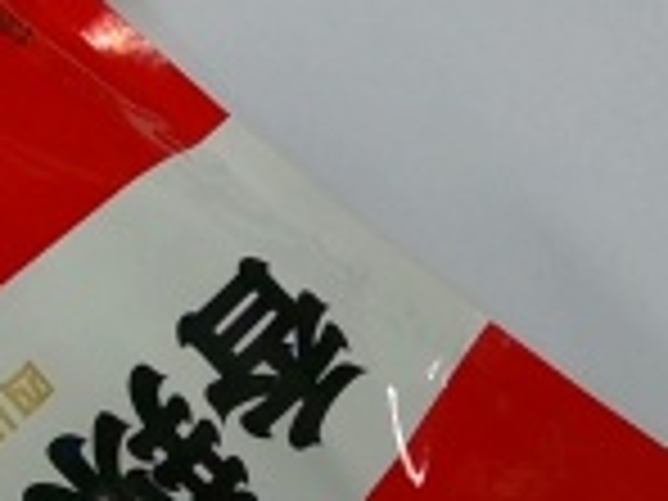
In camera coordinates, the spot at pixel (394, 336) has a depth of 16 centimeters.
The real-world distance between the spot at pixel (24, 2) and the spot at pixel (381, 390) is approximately 9 centimeters.
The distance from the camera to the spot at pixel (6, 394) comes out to 13 centimeters.
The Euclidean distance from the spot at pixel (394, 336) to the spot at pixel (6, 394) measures 6 centimeters.
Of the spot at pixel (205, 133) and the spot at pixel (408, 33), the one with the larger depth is the spot at pixel (408, 33).
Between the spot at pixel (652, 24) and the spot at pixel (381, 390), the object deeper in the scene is the spot at pixel (652, 24).
